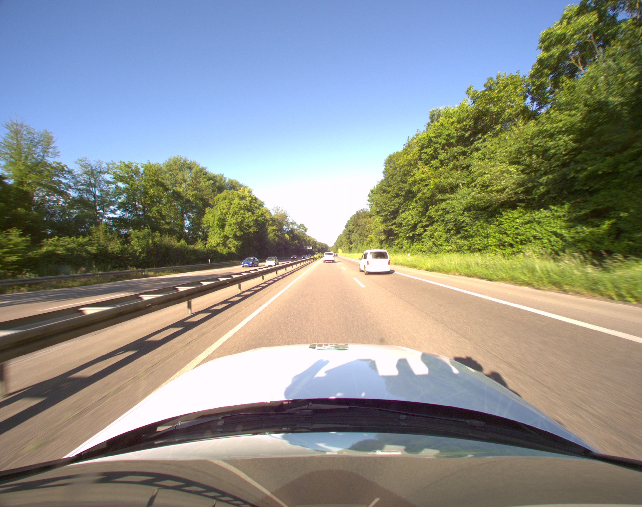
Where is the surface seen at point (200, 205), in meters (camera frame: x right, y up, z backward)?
(-35.11, 13.06, -67.56)

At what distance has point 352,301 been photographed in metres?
7.71

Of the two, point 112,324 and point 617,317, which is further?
point 617,317

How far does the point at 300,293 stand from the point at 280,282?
13.8 ft

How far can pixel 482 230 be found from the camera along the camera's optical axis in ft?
56.8

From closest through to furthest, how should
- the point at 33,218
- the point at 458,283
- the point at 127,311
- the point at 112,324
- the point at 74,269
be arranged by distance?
the point at 112,324 → the point at 127,311 → the point at 458,283 → the point at 74,269 → the point at 33,218

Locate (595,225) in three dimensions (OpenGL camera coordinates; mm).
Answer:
(12135, 1161, -10784)

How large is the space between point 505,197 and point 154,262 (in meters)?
32.0

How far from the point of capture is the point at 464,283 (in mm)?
11345

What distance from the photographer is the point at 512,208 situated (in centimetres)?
1494

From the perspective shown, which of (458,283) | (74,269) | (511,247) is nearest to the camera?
(458,283)

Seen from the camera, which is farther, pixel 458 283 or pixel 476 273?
pixel 476 273

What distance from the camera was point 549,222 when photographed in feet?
39.8

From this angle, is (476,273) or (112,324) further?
(476,273)

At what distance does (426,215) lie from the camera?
28.3 meters

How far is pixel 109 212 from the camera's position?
136ft

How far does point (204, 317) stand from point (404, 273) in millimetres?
14362

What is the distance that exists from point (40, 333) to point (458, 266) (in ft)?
58.2

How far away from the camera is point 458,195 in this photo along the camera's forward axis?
20.4 meters

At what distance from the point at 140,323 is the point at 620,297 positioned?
13.5 metres

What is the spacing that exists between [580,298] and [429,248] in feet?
67.4

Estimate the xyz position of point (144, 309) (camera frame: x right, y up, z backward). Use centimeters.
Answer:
(-367, -115, -488)

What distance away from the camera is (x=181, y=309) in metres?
8.07
